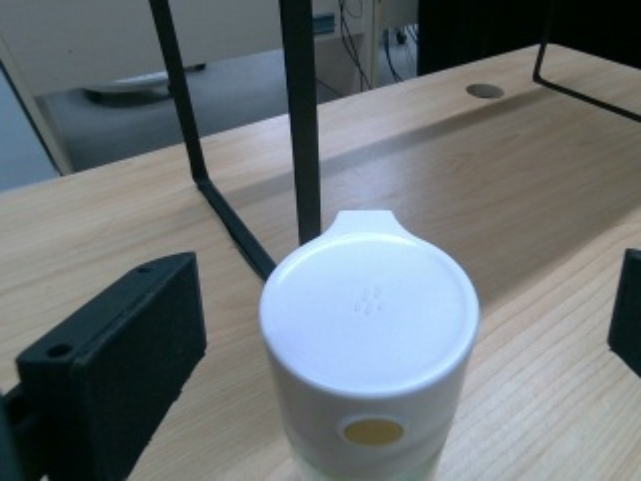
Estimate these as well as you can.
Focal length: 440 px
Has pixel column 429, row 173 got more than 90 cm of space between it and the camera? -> no
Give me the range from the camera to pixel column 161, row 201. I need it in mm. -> 436 mm
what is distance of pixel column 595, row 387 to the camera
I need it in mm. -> 258 mm
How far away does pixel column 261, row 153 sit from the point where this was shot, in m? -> 0.496 m
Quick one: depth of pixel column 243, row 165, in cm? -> 48.1 cm
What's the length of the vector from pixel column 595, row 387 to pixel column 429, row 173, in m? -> 0.257 m
